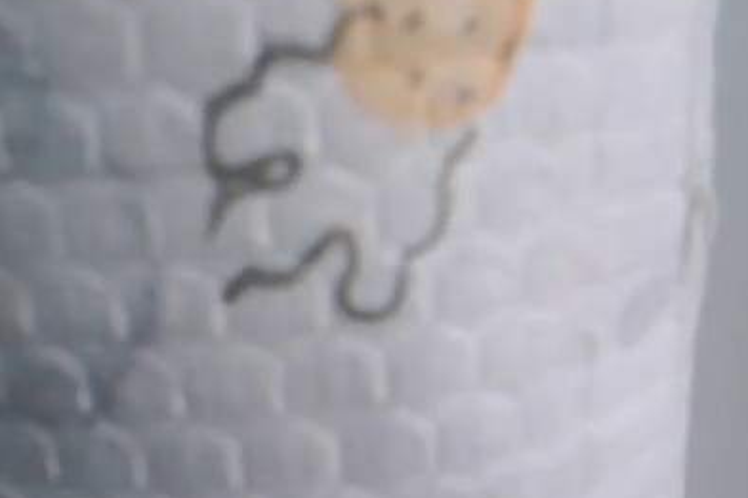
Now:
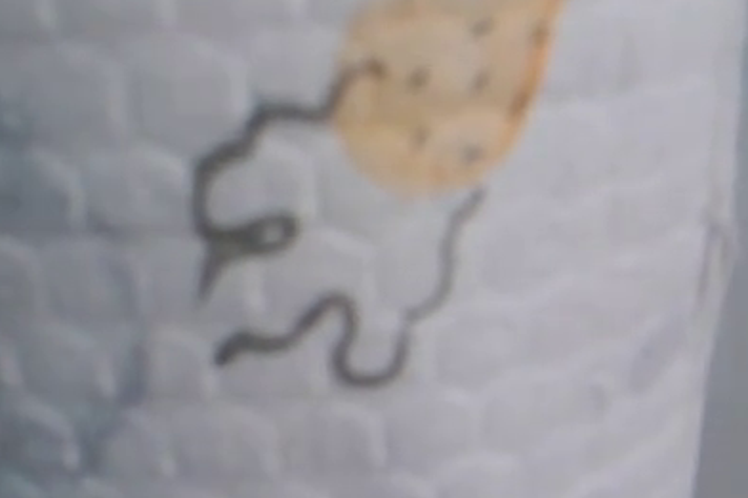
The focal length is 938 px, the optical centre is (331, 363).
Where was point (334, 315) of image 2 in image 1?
moved
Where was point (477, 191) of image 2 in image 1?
moved
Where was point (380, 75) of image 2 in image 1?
moved
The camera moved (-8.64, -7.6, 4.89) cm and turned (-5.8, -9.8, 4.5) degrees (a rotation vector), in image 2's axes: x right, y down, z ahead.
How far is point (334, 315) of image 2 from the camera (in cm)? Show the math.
In image 1: it moved, so can't triangulate
Depth ~ 6.0 cm
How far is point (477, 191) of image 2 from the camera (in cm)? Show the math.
In image 1: it moved, so can't triangulate
Depth ~ 5.9 cm
